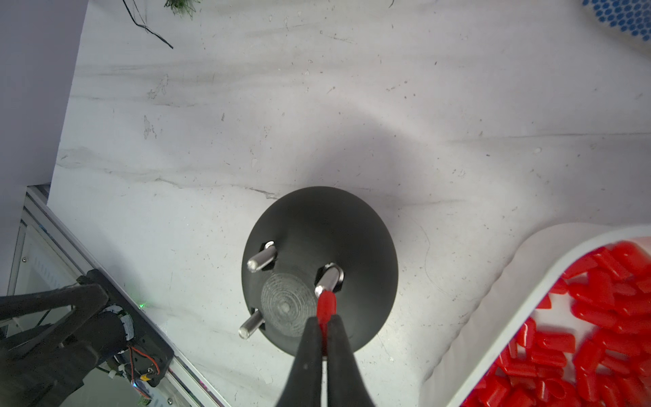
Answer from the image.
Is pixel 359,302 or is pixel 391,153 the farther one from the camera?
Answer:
Pixel 391,153
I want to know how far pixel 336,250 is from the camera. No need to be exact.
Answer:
About 0.13 m
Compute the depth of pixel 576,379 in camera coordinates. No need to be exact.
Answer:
About 0.18 m
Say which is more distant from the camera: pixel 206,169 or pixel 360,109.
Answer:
Pixel 206,169
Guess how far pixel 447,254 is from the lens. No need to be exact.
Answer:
About 0.21 m
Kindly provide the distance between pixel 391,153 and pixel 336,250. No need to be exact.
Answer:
About 0.12 m
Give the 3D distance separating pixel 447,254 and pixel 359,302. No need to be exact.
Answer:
About 0.12 m
